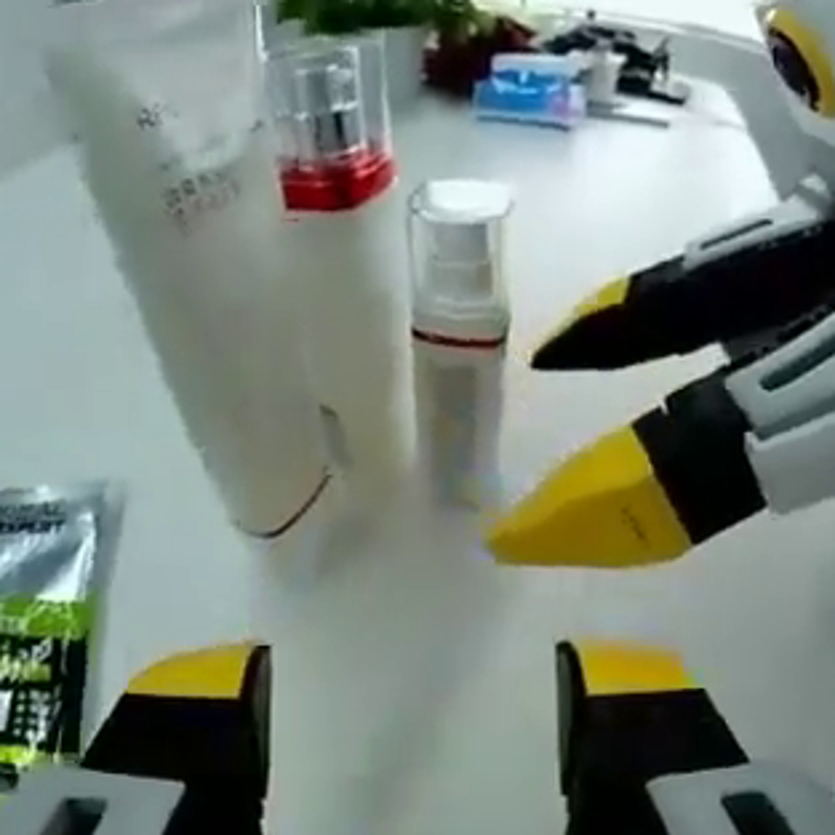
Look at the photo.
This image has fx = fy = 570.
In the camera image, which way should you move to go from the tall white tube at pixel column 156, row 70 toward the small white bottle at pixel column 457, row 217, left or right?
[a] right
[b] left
[a]

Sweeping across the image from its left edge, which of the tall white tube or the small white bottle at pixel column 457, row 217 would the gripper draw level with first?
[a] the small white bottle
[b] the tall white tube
[b]

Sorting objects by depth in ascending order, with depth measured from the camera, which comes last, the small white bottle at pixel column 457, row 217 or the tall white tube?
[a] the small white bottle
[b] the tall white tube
[a]

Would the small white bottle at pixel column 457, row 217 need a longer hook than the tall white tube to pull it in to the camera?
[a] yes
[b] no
[a]

